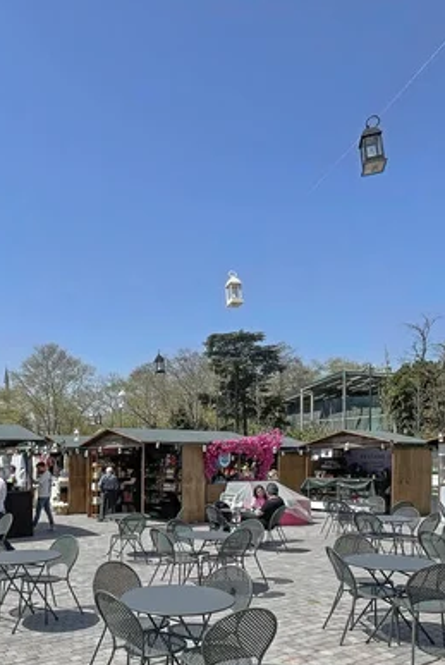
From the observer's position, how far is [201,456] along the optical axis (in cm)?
1613

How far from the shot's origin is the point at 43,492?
13729 millimetres

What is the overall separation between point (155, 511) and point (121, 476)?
5.13ft

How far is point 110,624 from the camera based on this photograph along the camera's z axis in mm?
4342

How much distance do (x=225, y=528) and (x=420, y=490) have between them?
8.63m

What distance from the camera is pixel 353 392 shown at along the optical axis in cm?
4098

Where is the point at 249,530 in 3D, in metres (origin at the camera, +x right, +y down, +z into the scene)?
(0.39, 2.93, 8.67)

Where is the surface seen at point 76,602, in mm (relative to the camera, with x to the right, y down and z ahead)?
(-1866, 3446, 7340)

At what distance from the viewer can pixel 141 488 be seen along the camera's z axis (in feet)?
53.2

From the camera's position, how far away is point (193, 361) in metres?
42.2

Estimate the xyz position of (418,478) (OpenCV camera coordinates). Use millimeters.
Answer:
(5942, 4485, 18292)

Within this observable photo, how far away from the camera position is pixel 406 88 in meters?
7.13

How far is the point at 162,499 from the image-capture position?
645 inches

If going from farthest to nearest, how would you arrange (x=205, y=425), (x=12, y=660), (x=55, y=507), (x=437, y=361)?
(x=205, y=425) → (x=437, y=361) → (x=55, y=507) → (x=12, y=660)

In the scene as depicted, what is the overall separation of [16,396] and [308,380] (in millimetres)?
23103

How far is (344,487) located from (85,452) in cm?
805

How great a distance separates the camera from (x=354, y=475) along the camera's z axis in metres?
21.2

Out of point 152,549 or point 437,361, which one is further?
point 437,361

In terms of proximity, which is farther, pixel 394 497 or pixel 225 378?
pixel 225 378

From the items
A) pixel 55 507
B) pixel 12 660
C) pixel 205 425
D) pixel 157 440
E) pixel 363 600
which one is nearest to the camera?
pixel 12 660

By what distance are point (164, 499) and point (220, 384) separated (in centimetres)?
2492

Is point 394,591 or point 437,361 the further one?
point 437,361

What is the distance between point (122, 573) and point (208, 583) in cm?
84
